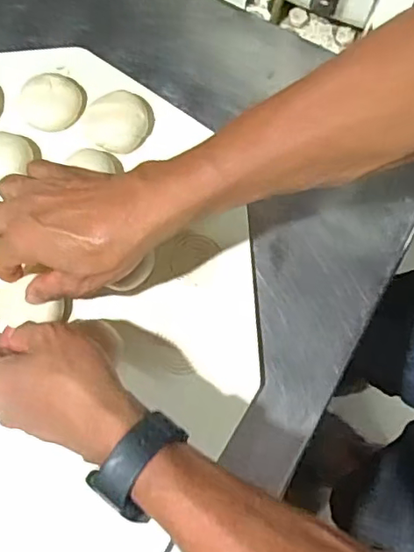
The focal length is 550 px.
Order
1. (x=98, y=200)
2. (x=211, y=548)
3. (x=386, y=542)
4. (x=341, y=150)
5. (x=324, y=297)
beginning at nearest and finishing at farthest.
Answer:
1. (x=211, y=548)
2. (x=341, y=150)
3. (x=98, y=200)
4. (x=324, y=297)
5. (x=386, y=542)

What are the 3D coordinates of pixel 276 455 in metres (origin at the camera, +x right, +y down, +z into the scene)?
(0.053, 0.135, 0.425)

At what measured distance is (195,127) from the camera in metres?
0.483

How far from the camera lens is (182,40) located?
512 mm

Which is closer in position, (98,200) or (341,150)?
(341,150)

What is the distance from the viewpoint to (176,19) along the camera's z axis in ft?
1.706

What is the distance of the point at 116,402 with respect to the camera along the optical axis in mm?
322

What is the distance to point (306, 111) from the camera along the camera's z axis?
1.028 ft

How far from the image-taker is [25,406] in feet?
1.109

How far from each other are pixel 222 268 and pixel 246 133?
0.474 ft

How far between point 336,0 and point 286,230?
0.207 m

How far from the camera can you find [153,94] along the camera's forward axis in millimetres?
489

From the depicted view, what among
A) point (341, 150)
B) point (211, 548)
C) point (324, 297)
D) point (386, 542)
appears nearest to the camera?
point (211, 548)

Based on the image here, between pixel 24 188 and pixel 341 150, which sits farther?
pixel 24 188

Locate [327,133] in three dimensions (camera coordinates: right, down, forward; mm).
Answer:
(69, -81, 313)

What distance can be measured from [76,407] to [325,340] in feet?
0.700

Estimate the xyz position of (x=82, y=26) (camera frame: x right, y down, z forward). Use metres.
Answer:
(-0.118, -0.236, 0.512)

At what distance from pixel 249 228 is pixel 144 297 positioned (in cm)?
10.3

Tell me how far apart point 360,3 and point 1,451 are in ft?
1.561

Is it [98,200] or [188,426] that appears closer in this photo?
[98,200]

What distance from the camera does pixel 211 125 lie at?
18.94 inches

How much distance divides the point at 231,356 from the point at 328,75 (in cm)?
22.1

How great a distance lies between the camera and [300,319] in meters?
0.450
